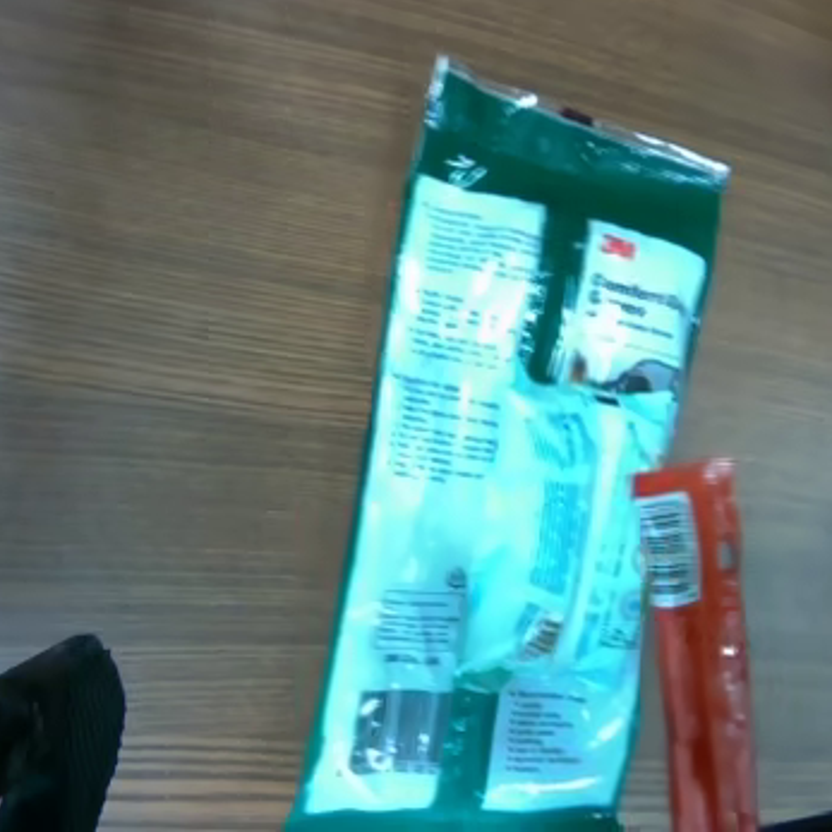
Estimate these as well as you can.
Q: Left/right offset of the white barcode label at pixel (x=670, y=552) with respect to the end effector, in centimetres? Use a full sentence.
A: The arm's lateral step to align the jaws with the white barcode label at pixel (x=670, y=552) is 4.4 centimetres right.
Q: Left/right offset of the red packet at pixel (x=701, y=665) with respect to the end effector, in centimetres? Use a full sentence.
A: The arm's lateral step to align the jaws with the red packet at pixel (x=701, y=665) is 5.3 centimetres right.
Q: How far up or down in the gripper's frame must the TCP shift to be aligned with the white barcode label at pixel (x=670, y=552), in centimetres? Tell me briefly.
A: It's 7.1 centimetres down.
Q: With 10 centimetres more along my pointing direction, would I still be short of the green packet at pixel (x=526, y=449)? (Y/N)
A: Y
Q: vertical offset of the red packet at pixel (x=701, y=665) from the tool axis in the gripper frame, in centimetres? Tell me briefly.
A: Move 10.2 centimetres down.
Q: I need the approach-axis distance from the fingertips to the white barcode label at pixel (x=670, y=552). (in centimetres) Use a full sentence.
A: Along the tool axis, the white barcode label at pixel (x=670, y=552) sits beyond the tool tip by 11.9 centimetres.
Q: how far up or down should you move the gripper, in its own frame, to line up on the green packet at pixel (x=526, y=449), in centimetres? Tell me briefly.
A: Move the gripper 6.6 centimetres down.
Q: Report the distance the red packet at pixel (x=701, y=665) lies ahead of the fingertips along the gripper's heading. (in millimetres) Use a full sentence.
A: Projected onto the approach axis, the distance from the fingertips to the red packet at pixel (x=701, y=665) comes to 104 millimetres.
